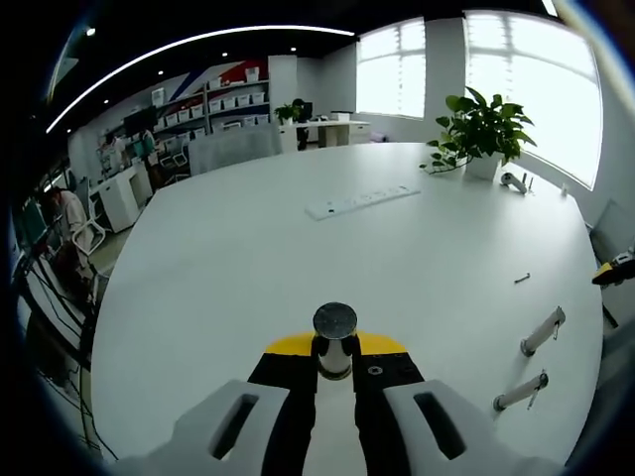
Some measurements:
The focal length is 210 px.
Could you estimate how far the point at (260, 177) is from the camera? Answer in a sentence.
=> The camera depth at the point at (260, 177) is 23.3 inches.
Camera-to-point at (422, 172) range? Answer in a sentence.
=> From the lens, the point at (422, 172) is about 24.9 inches away.
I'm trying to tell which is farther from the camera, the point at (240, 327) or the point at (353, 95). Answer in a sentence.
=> Between the point at (240, 327) and the point at (353, 95), the greater distance from the camera belongs to the point at (353, 95).
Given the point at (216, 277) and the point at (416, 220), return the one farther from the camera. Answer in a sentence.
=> Of the point at (216, 277) and the point at (416, 220), the more remote from the camera is the point at (416, 220).
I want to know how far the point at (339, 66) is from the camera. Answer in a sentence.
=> Along the camera's viewing axis, the point at (339, 66) is 134.5 inches out.
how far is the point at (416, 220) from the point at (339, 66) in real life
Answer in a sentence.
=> The direct distance between the point at (339, 66) and the point at (416, 220) works out to 192.2 inches.
